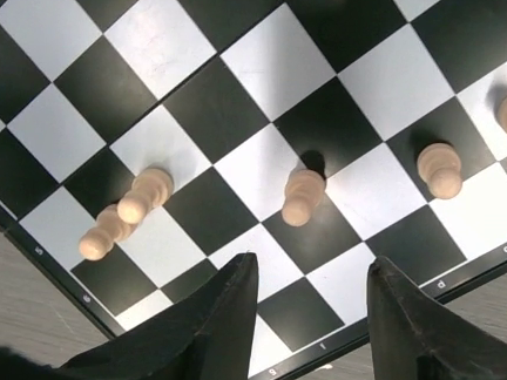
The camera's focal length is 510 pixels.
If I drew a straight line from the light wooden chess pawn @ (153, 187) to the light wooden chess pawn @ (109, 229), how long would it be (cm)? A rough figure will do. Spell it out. three centimetres
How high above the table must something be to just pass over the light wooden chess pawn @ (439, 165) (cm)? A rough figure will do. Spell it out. four centimetres
